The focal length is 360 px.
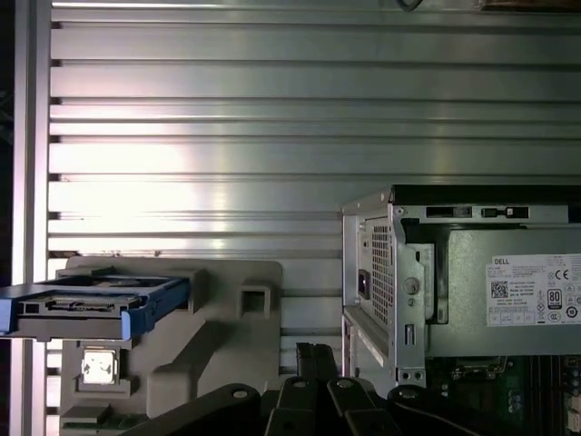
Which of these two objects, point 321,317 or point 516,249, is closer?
point 516,249

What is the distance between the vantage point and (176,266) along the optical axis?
0.362m

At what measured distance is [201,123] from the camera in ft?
1.213

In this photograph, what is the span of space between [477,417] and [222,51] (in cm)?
38.0

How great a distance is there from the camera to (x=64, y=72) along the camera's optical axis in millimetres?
367

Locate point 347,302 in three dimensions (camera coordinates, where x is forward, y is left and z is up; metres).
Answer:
(0.358, -0.056, -0.080)

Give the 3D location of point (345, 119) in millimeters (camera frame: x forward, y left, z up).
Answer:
(373, -57, 107)

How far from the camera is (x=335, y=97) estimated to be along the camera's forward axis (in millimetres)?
373

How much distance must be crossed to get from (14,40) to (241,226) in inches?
11.88

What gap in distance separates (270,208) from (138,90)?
0.184 m

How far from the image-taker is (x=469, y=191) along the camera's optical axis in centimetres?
20.3

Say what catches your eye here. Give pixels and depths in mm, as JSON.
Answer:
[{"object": "disk", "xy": [92, 304], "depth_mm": 213}, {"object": "grey power supply", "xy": [508, 301], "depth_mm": 213}, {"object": "grey fixture", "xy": [228, 318], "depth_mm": 359}]

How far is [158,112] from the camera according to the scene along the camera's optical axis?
36.9cm

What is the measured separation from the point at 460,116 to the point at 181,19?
0.310 m

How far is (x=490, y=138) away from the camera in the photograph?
0.375 m

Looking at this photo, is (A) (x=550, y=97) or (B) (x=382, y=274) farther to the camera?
(A) (x=550, y=97)

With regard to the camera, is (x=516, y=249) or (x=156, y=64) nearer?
(x=516, y=249)

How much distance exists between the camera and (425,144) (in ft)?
1.226
